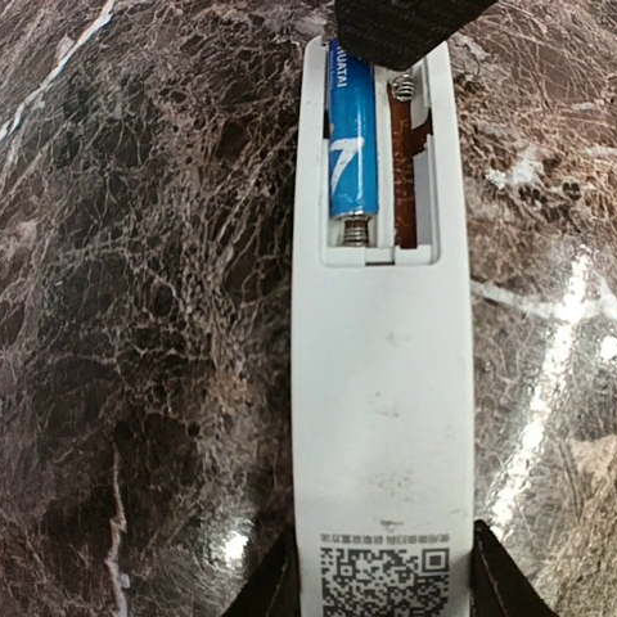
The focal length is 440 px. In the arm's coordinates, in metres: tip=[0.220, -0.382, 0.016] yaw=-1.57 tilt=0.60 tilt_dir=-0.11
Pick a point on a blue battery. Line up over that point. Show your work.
Blue battery: pixel (352, 115)
Spot straight below the gripper: (383, 538)
Error right in the image ≈ -0.007 m
Error up in the image ≈ 0.093 m
Image right, in the arm's axes = (cos(yaw), sin(yaw)) = (cos(-1.57), sin(-1.57)) = (0.001, -1.000)
Image up, in the arm's axes = (-sin(yaw), cos(yaw)) = (1.000, 0.001)
Move = error right × image right + error up × image up = -0.007 × (0.001, -1.000) + 0.093 × (1.000, 0.001) = (0.093, 0.007) m
Goal = tip + move = (0.220, -0.382) + (0.093, 0.007) = (0.313, -0.375) m
Distance to move = √(0.093² + 0.007²) = 0.093 m
Lined up already (within 0.02 m)? 0.093 ≥ 0.02, so no
